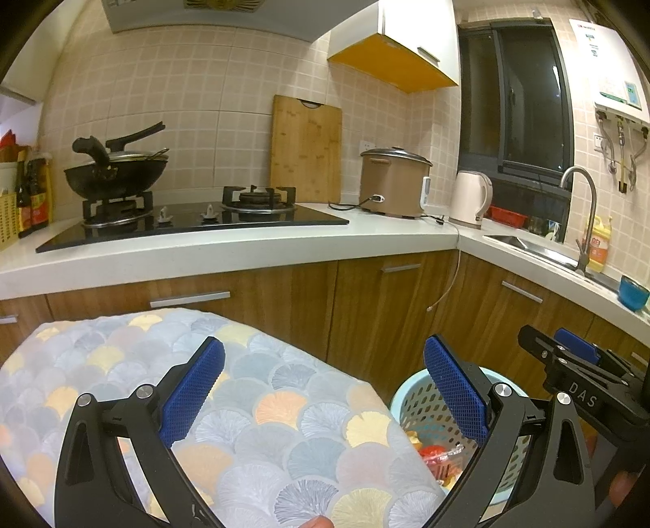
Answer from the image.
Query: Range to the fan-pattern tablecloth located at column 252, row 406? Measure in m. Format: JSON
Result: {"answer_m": 0.221}
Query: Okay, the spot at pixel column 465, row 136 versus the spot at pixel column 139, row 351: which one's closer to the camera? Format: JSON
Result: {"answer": "spot at pixel column 139, row 351"}
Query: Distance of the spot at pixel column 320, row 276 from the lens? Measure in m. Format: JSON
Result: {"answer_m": 0.503}
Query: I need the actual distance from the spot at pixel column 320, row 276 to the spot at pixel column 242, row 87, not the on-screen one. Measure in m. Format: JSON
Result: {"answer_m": 0.807}
